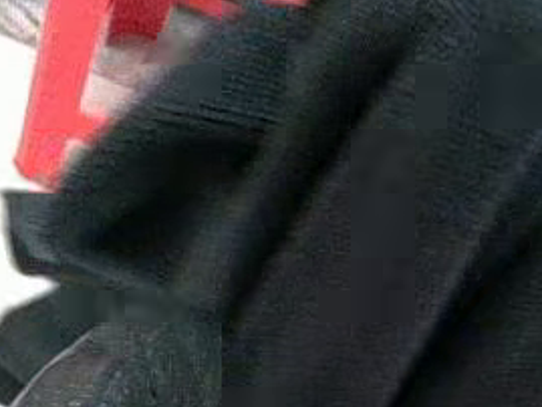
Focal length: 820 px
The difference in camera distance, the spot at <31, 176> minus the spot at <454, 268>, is 87.7 cm.
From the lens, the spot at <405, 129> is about 8.3 cm away.
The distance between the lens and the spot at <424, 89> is 8.2 cm.
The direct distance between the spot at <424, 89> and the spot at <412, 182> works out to 1.0 cm.
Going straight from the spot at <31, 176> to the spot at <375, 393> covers 91.1 cm.
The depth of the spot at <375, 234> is 8.9 cm.
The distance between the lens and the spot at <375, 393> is 9.6 cm.
